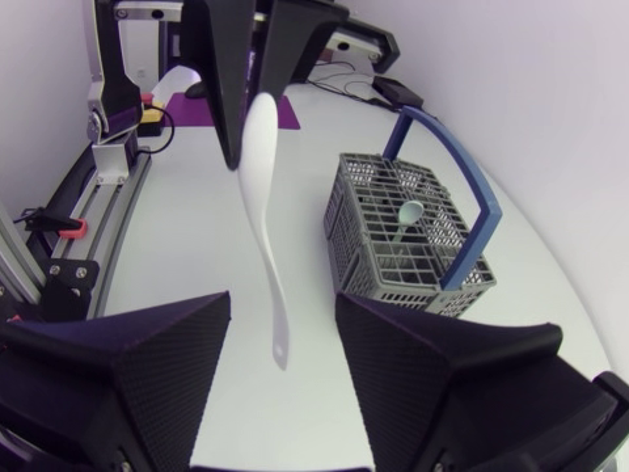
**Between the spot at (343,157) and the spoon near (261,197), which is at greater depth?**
The spot at (343,157).

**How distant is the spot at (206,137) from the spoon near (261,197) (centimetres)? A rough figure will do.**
~57 cm

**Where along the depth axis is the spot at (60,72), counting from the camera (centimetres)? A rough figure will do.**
The depth is 115 cm.

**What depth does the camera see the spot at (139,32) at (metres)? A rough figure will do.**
I'd say 1.85 m.

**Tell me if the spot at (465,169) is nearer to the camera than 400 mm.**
yes

